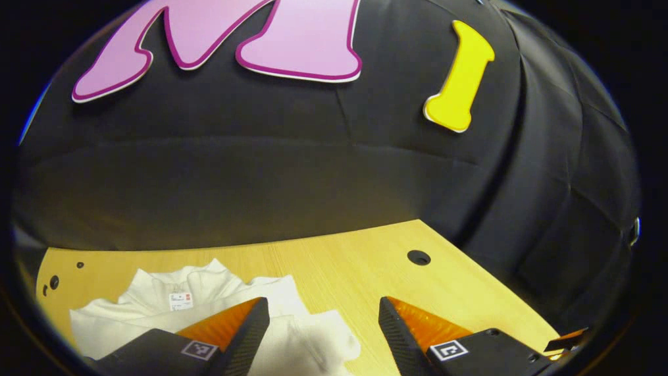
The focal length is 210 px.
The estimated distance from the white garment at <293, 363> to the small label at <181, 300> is 7 inches.
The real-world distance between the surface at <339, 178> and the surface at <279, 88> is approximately 7 inches.
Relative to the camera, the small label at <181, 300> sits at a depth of 8 inches.
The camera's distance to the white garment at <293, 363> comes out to 6 inches.
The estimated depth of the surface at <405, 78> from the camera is 9 inches.
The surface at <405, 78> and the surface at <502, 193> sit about 20 inches from each other.
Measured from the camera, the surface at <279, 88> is 8 inches away.
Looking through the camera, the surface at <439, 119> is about 12 inches away.
